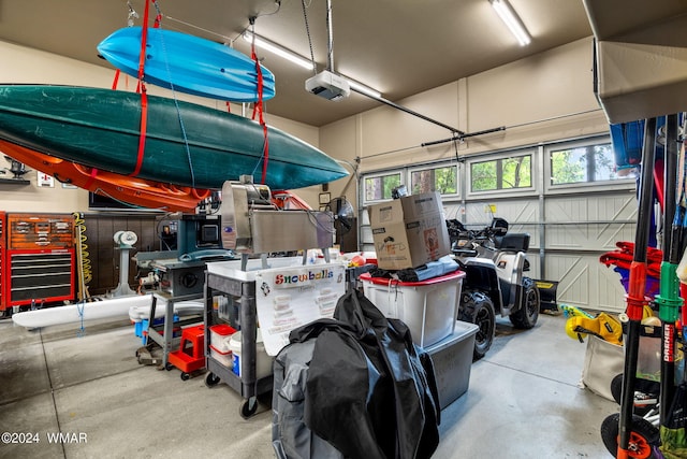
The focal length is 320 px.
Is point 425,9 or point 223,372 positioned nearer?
point 223,372

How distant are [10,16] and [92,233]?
305 cm

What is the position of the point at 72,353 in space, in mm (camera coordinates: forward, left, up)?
(3014, 2557, -1165)

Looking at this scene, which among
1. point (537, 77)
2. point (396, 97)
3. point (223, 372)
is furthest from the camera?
point (396, 97)

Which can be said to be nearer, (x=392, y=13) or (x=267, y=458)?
(x=267, y=458)

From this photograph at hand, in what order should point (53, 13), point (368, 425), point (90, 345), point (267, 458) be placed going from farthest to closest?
point (53, 13), point (90, 345), point (267, 458), point (368, 425)

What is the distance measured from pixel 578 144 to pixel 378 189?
3.98 meters

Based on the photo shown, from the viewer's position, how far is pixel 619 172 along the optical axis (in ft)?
9.94

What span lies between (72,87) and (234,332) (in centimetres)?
209

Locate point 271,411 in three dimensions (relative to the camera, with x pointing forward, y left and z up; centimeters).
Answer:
(204, 46, -116)

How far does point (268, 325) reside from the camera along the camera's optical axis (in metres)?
1.86

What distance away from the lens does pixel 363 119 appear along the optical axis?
7895 mm

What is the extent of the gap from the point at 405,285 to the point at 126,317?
13.5ft

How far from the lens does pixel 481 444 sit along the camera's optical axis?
1670mm

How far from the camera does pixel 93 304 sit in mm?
3561

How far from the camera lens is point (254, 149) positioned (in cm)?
295

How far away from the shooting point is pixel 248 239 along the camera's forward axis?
1.93 meters

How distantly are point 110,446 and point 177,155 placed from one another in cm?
193

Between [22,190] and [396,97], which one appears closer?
[22,190]

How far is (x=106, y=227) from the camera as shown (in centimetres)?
539

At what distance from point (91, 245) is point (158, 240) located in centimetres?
95

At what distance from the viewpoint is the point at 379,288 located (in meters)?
2.04

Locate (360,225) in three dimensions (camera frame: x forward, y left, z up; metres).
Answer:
(7.86, -0.41, 0.11)
